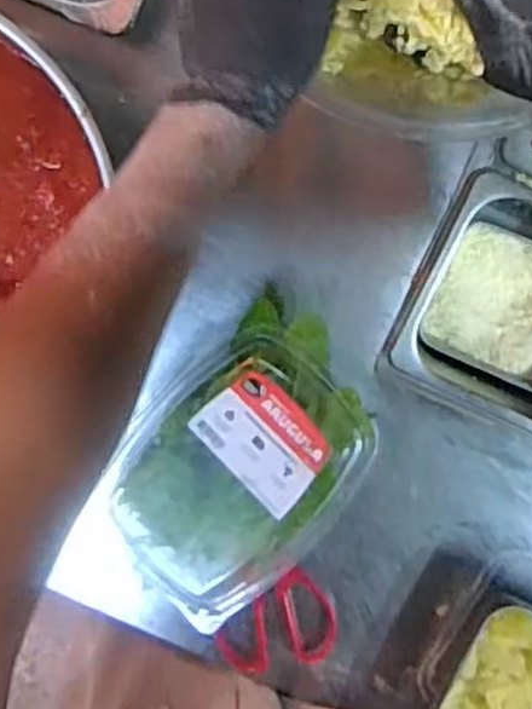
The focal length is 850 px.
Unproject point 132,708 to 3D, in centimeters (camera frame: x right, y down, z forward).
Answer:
(-10.8, 27.6, 75.0)

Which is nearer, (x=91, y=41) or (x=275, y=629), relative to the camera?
(x=91, y=41)

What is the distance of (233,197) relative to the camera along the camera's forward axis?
60.7 cm

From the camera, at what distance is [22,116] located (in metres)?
0.545

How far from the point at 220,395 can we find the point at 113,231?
211 millimetres

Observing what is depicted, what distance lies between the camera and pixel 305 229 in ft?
2.007

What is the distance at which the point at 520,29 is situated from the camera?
40.9 centimetres

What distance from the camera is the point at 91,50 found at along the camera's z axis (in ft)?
1.901

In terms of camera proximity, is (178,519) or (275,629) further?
(275,629)

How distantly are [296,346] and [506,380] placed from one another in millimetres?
181

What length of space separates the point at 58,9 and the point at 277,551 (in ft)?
1.267

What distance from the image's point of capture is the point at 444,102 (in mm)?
497

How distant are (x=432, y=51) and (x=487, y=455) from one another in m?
0.302

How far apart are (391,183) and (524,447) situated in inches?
8.18

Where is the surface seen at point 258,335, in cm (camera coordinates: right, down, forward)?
(-0.5, -1.5, 58.9)

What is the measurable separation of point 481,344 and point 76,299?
381mm

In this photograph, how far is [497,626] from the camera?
2.124 feet

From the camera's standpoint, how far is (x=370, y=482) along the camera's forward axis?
0.661m

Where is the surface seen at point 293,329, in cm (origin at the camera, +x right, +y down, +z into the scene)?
(1.8, -1.9, 58.3)

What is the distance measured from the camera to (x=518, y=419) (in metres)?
0.619
